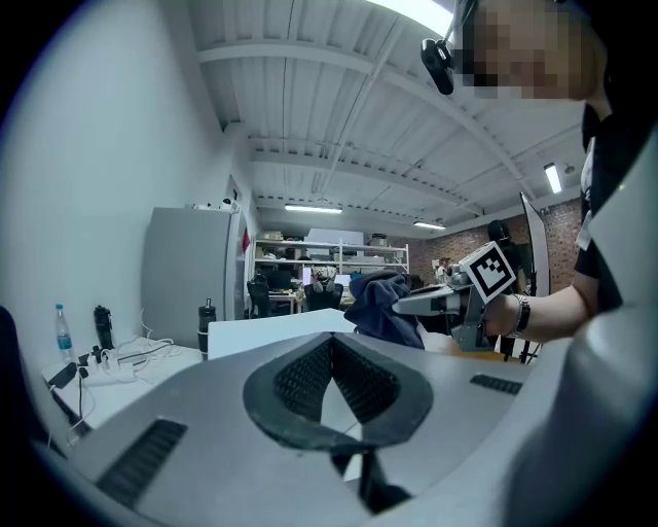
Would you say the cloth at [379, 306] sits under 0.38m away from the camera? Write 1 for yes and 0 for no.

1

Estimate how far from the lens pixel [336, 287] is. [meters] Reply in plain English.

Pixel [336, 287] appears at a camera distance of 2.01m.

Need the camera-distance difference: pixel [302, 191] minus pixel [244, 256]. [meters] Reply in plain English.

The front-to-back separation from pixel [244, 256] back to pixel [302, 191] is 2.14m.

